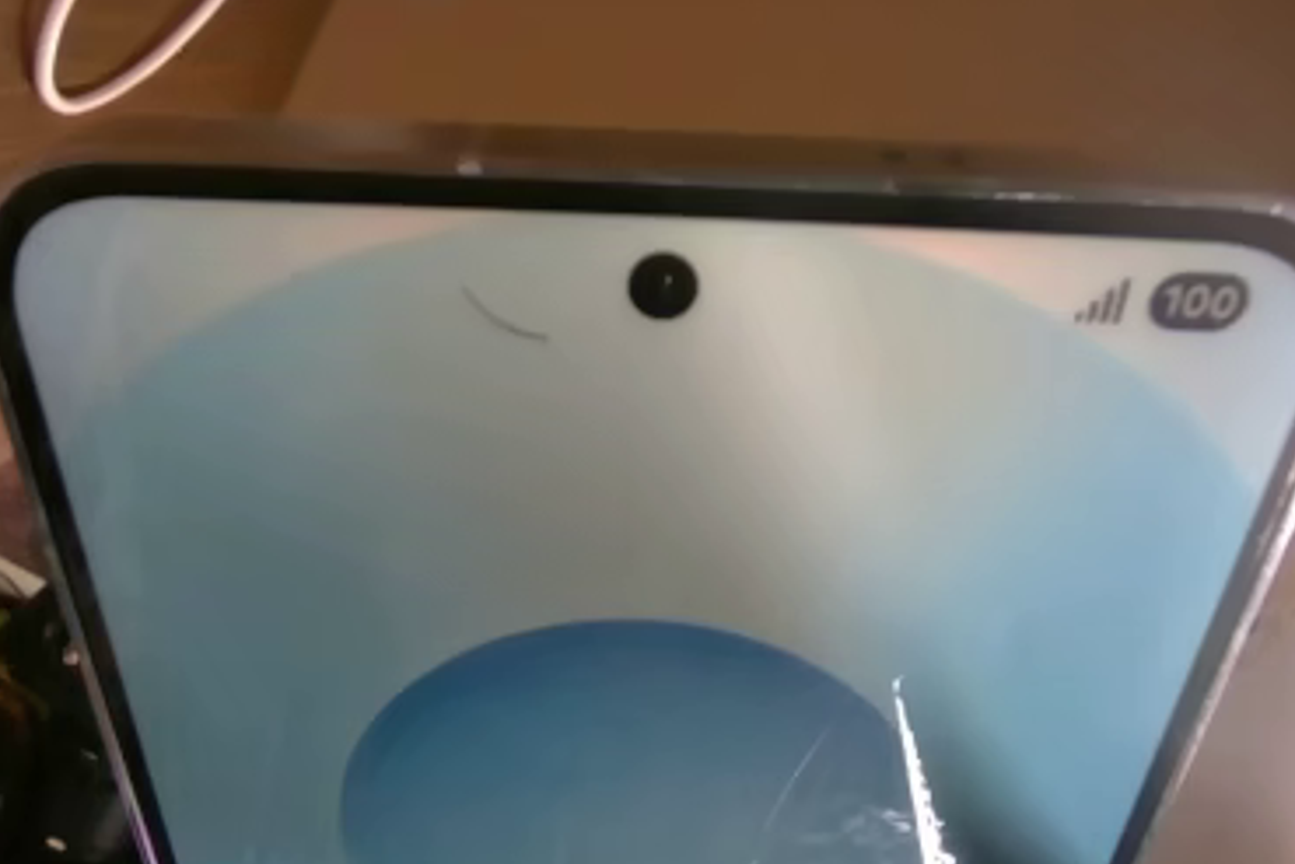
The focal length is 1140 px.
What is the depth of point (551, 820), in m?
0.077
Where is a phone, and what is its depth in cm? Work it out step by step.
Position in the image: (670, 515)
Endpoints: (85, 666), (1223, 666)
Size in pixels = 1223 - 85 = 1138 px
Real size ~ 7.1 cm
Depth = focal length * real size / size in pixels = 1140 * 7.1 / 1138 = 7.1 cm
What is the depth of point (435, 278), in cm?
5.8
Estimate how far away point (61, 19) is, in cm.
46.4
